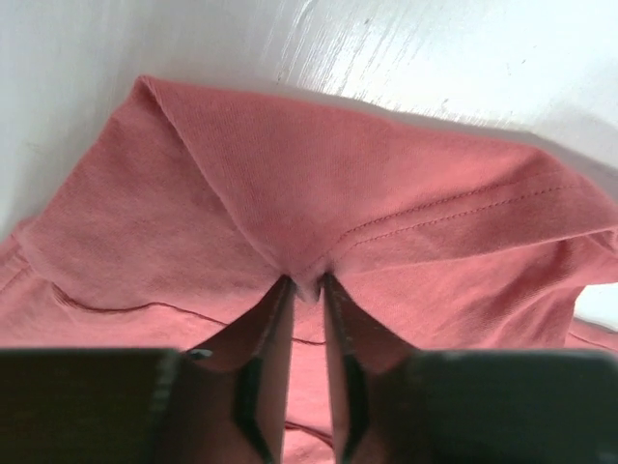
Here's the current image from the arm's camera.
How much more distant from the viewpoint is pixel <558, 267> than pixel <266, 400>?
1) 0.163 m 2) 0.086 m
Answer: 2
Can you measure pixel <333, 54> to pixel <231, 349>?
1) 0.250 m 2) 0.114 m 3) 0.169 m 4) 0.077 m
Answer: 4
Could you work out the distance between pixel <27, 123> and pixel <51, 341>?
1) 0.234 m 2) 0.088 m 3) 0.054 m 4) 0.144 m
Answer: 2
